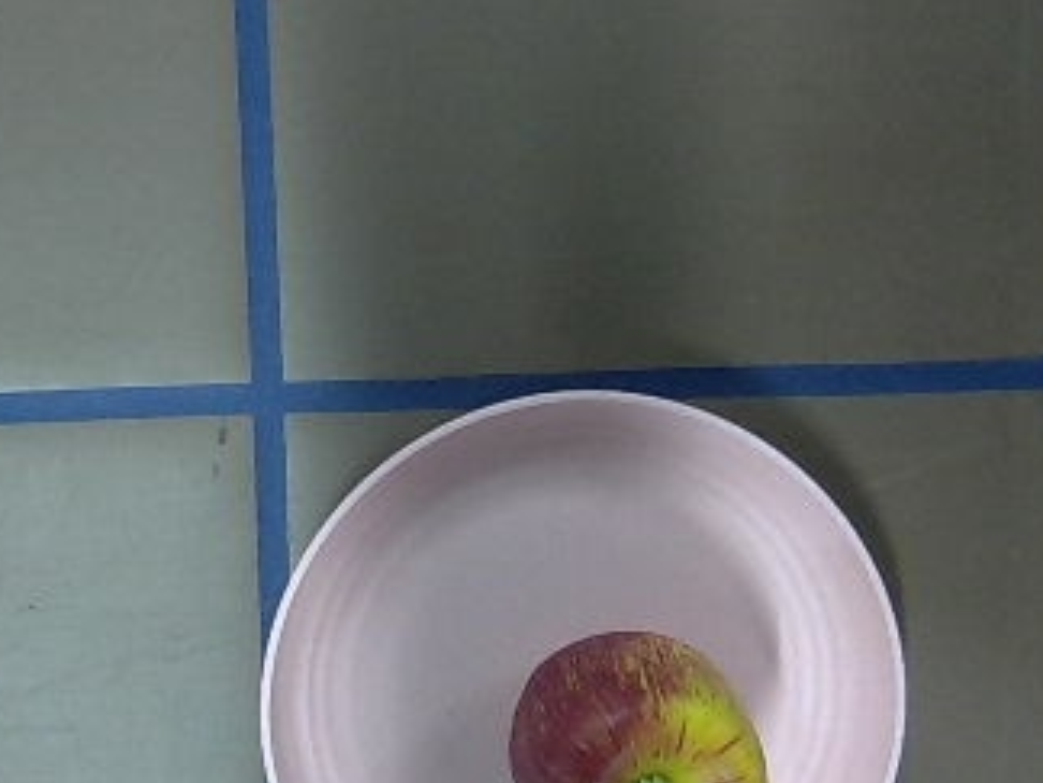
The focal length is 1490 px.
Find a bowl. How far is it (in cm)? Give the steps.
Position in the image: (545, 520)
Opposite edges: (262, 705), (902, 705)
Span in pixels = 902 - 262 = 640 px
Physical span: about 19.7 cm
Distance = focal length * physical span / span in pixels = 1490 * 19.7 / 640 = 45.9 cm
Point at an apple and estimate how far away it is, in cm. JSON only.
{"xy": [632, 745], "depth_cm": 40.9}
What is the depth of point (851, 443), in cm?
47.3
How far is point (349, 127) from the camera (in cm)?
45.7
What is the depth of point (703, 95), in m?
0.458
